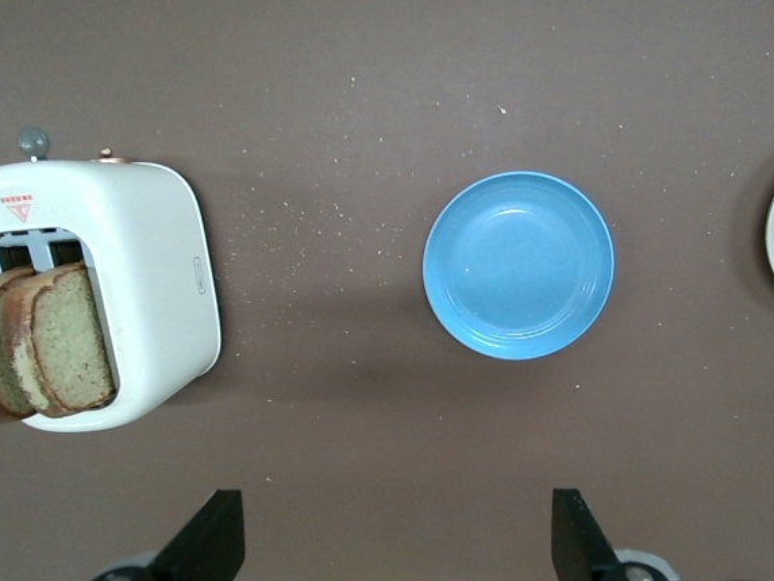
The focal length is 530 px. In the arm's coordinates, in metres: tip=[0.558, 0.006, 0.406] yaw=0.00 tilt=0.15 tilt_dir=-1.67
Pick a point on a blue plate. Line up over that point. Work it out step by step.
Blue plate: at (519, 254)
Where the gripper would land: (428, 271)
Error right in the image: about 0.096 m
Error up in the image: about 0.014 m
Image right, in the arm's axes = (cos(yaw), sin(yaw)) = (cos(0.00), sin(0.00)) = (1.000, 0.000)
Image up, in the arm's axes = (-sin(yaw), cos(yaw)) = (0.000, 1.000)
Move = error right * image right + error up * image up = 0.096 * (1.000, 0.000) + 0.014 * (0.000, 1.000) = (0.096, 0.014) m
New position = tip + move = (0.558, 0.006) + (0.096, 0.014) = (0.654, 0.020) m
Length of the move = sqrt(0.096^2 + 0.014^2) = 0.097 m
Lined up before the move (within 0.02 m)? 0.097 >= 0.02, so no
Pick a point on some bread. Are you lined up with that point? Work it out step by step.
Bread: at (52, 329)
Where the gripper would land: (428, 271)
Error right in the image: about -0.267 m
Error up in the image: about -0.002 m
Image right, in the arm's axes = (cos(yaw), sin(yaw)) = (cos(0.00), sin(0.00)) = (1.000, 0.000)
Image up, in the arm's axes = (-sin(yaw), cos(yaw)) = (0.000, 1.000)
Move = error right * image right + error up * image up = -0.267 * (1.000, 0.000) + (-0.002) * (0.000, 1.000) = (-0.267, -0.002) m
New position = tip + move = (0.558, 0.006) + (-0.267, -0.002) = (0.291, 0.004) m
Length of the move = sqrt((-0.267)^2 + (-0.002)^2) = 0.267 m
Lined up (within 0.02 m)? 0.267 >= 0.02, so no
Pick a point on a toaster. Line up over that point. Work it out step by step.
Toaster: at (123, 218)
Where the gripper would land: (428, 271)
Error right in the image: about -0.241 m
Error up in the image: about 0.071 m
Image right, in the arm's axes = (cos(yaw), sin(yaw)) = (cos(0.00), sin(0.00)) = (1.000, 0.000)
Image up, in the arm's axes = (-sin(yaw), cos(yaw)) = (0.000, 1.000)
Move = error right * image right + error up * image up = -0.241 * (1.000, 0.000) + 0.071 * (0.000, 1.000) = (-0.241, 0.071) m
New position = tip + move = (0.558, 0.006) + (-0.241, 0.071) = (0.317, 0.077) m
Length of the move = sqrt((-0.241)^2 + 0.071^2) = 0.251 m
Lined up before the move (within 0.02 m)? 0.251 >= 0.02, so no
